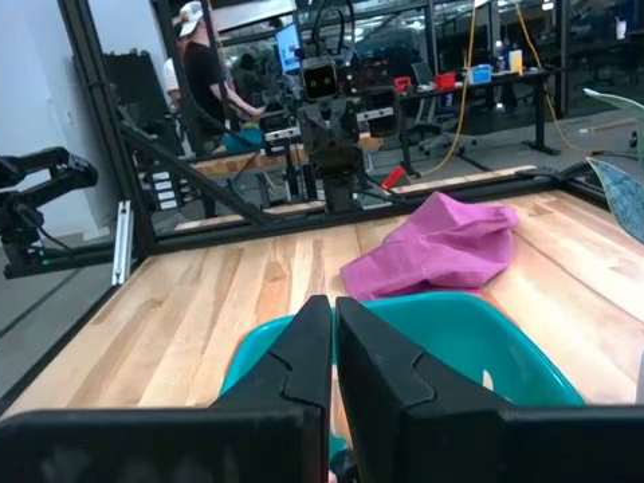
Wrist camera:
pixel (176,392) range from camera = 0.40 m
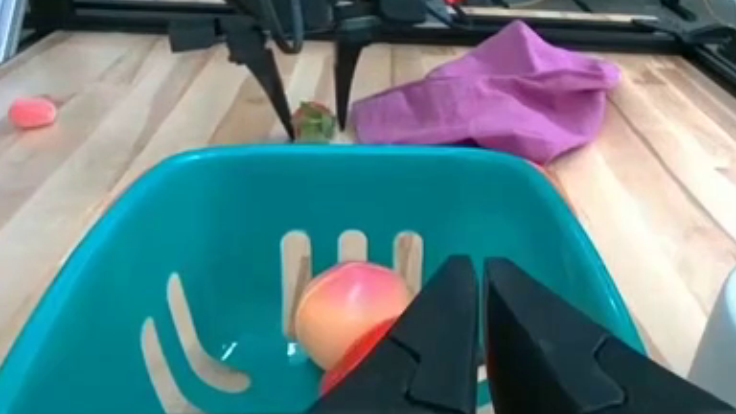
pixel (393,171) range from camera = 0.29 m
